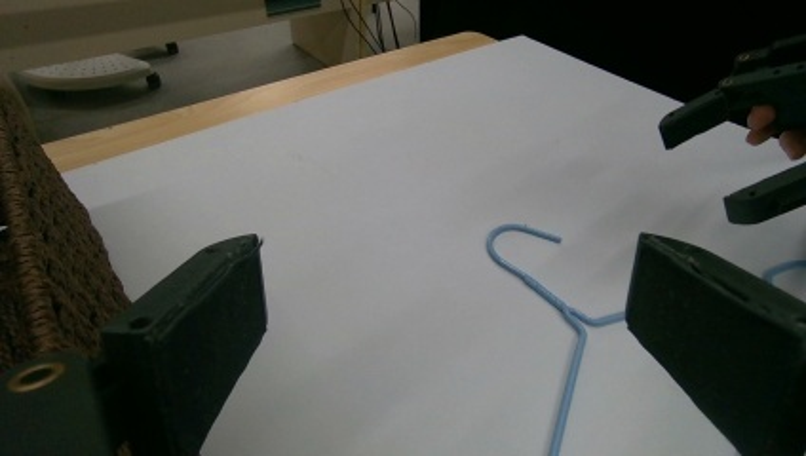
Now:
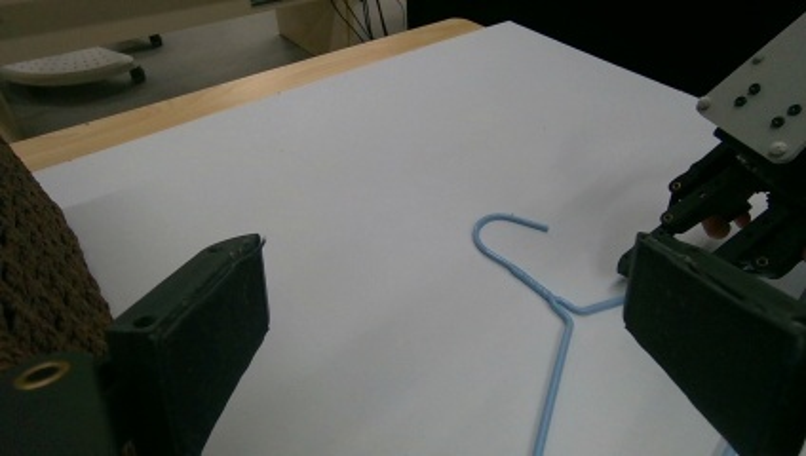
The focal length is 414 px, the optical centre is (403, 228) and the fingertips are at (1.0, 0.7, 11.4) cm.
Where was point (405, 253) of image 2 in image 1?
[419, 261]
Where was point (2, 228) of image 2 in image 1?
[44, 226]
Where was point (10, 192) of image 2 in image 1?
[47, 192]
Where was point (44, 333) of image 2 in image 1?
[84, 327]
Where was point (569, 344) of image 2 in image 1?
[582, 354]
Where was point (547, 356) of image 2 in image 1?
[560, 366]
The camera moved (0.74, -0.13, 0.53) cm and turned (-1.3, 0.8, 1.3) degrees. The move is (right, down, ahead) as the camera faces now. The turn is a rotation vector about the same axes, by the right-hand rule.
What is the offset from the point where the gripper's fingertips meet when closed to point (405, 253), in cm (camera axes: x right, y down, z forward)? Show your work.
Match in image 1: (419, 261)
Lens distortion: small
With the camera's turn undone = (419, 261) rotated by (1.3, -0.8, -1.3) degrees = (414, 251)
Shift in x = 414 - 405 = 9 px, too small to triangulate
Depth ~ 29.8 cm
Right of the camera = (x - centre x) * depth / focal length = (405 - 403) * 29.8 / 414 = 0.1 cm
Down from the camera = (y - centre y) * depth / focal length = (253 - 228) * 29.8 / 414 = 1.8 cm
From the fingertips = (right, down, depth) - fingertips = (0.1, 1.8, 29.8) - (1.0, 0.7, 11.4) = (-0.9, 1.1, 18.4) cm
Is that point where the fingertips would close? no
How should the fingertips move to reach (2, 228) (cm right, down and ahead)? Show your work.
Match in image 1: (44, 226)
Lens distortion: small
With the camera's turn undone = (44, 226) rotated by (1.3, -0.8, -1.3) degrees = (34, 225)
Shift in x = 34 - 2 = 32 px
Pixels from centre = 34 - 403 = -369 px
Depth = (focal length * move right - pixels from centre * move ahead) / shift = (414 * 0.74 - (-369) * 0.53) / 32 = (306.36 - (-195.57)) / 32 = 501.93 / 32 = 15.7 cm
Right of the camera = (x - centre x) * depth / focal length = (2 - 403) * 15.7 / 414 = -15.2 cm
Down from the camera = (y - centre y) * depth / focal length = (228 - 228) * 15.7 / 414 = 0.0 cm
From the fingertips = (right, down, depth) - fingertips = (-15.2, 0.0, 15.7) - (1.0, 0.7, 11.4) = (-16.2, -0.7, 4.3) cm
Is that point where the fingertips would close? no
